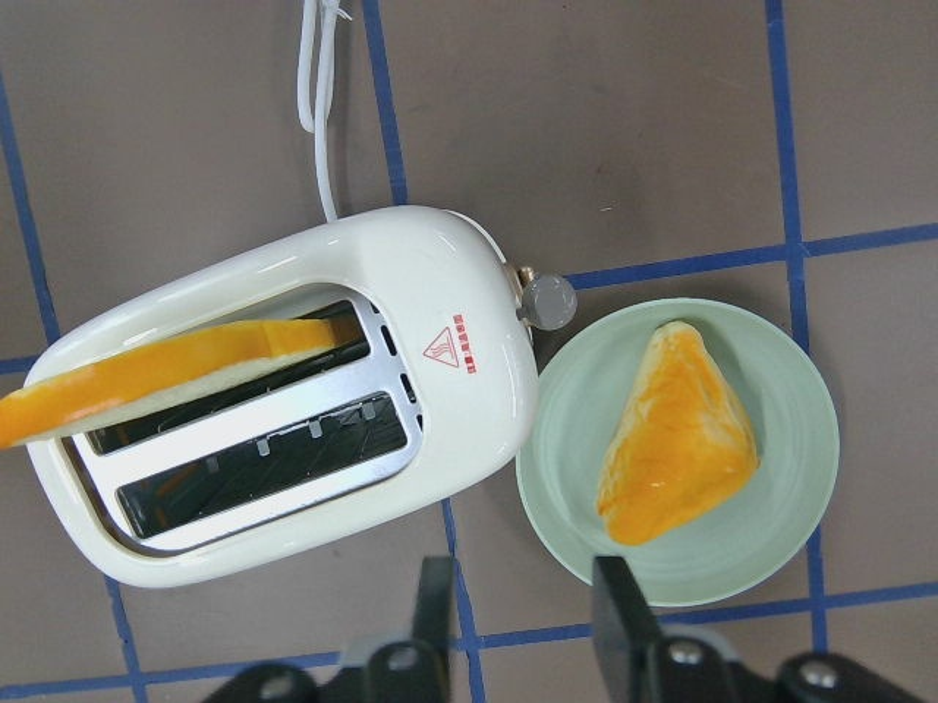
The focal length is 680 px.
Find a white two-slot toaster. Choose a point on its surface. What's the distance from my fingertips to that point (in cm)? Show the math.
Where the fingertips would meet: at (522, 596), depth ~ 16.0 cm
White two-slot toaster: at (252, 475), depth ~ 31.6 cm
Forward = object depth - fingertip depth = 31.6 - 16.0 = 15.6 cm
Right of the fingertips ~ -11.3 cm
Down from the fingertips ~ 0.0 cm
Total distance = sqrt(forward**2 + right**2 + down**2) = sqrt(15.6**2 + (-11.3)**2 + 0.0**2) = 19.3 cm
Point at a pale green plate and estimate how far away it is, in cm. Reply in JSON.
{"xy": [714, 557], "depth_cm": 44.7}
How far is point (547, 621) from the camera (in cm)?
12.6
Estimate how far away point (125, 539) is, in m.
0.303
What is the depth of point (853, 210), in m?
0.417
